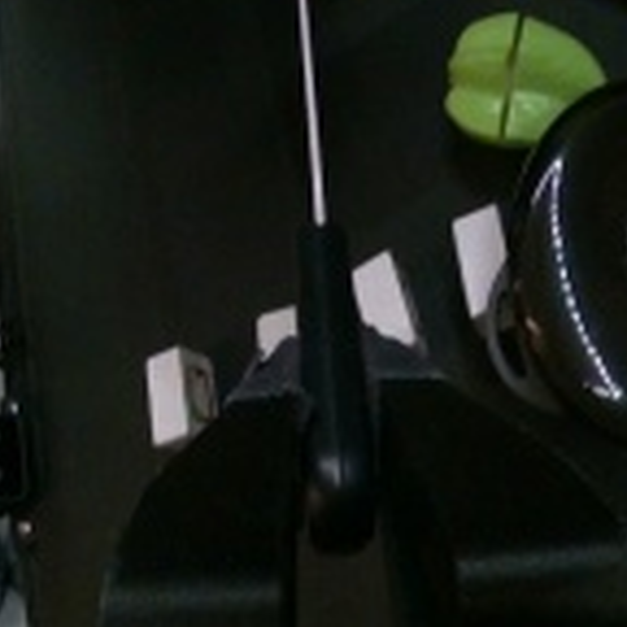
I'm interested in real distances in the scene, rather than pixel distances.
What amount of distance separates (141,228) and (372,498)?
1.128 feet

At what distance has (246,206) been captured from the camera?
15.65 inches

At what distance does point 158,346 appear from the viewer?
0.402 m

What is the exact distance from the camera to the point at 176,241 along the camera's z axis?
1.350 feet

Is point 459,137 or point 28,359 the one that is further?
point 28,359

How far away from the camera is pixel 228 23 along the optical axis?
0.428m

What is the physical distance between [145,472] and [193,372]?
0.057 m

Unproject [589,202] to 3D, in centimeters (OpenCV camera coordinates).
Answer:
(10.5, -3.2, 26.2)

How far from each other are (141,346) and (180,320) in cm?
2.9

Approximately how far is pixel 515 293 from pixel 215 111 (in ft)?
0.732

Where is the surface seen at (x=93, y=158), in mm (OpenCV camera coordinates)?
(-146, -77, 450)

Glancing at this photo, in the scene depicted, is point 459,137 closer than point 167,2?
Yes

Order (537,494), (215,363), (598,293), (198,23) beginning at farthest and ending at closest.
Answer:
(198,23)
(215,363)
(598,293)
(537,494)

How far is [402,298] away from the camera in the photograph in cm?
31.8

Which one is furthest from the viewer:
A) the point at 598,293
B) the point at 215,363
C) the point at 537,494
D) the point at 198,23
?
the point at 198,23

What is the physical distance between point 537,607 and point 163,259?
1.189ft

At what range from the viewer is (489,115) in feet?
1.059

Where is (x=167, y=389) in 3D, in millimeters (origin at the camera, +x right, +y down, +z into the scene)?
(-76, 29, 357)

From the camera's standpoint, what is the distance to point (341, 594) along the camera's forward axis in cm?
33.6

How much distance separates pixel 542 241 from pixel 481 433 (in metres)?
0.183

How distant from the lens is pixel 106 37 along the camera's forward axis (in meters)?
0.467

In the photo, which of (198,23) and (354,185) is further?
(198,23)

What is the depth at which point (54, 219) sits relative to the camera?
0.452 m
